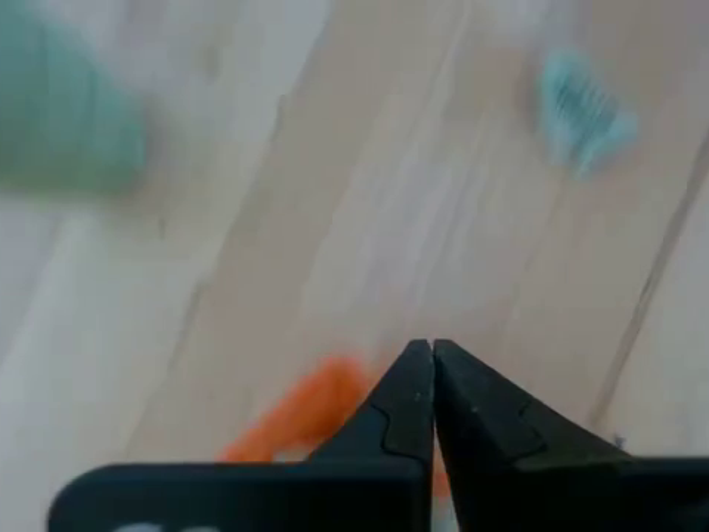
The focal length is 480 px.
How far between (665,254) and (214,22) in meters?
0.249

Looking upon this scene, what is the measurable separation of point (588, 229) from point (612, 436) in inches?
3.47

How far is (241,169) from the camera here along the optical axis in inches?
9.65

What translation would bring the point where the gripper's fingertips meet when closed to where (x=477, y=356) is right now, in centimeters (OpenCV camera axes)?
(3.8, 2.0, 10.0)

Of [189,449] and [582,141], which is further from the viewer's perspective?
[189,449]

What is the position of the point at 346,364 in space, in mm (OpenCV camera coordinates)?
(-4, 45, 222)

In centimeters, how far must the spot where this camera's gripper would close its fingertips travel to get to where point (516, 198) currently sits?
12.9

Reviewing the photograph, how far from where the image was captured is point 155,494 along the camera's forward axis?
3.6cm

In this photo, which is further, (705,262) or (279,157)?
(279,157)

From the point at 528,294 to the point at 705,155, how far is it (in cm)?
9.6

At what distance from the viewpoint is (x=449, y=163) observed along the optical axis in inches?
8.71

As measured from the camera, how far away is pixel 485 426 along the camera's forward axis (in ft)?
0.218

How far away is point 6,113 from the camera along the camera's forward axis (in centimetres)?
17.5

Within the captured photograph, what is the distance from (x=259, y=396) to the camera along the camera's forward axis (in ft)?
0.754

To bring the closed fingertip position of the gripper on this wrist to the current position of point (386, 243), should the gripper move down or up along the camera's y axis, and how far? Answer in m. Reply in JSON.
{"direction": "up", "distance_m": 0.031}

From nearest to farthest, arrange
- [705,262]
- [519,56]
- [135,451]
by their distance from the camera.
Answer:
[705,262]
[519,56]
[135,451]

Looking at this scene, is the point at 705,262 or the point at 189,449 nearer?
the point at 705,262

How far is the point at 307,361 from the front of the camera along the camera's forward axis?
0.226 m

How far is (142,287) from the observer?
0.822 feet

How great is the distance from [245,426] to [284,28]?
200 mm

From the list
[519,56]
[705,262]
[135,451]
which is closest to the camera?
[705,262]

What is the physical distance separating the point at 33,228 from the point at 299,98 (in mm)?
163

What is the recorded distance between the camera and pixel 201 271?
0.244 metres

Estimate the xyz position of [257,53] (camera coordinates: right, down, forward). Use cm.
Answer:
(-5.0, -10.9, 25.1)

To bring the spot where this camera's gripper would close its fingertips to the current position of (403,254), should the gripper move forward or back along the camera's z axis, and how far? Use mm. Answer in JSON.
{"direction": "forward", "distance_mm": 113}

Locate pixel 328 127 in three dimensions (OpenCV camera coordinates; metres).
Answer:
(-0.012, -0.068, 0.237)

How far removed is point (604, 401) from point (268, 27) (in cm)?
24.2
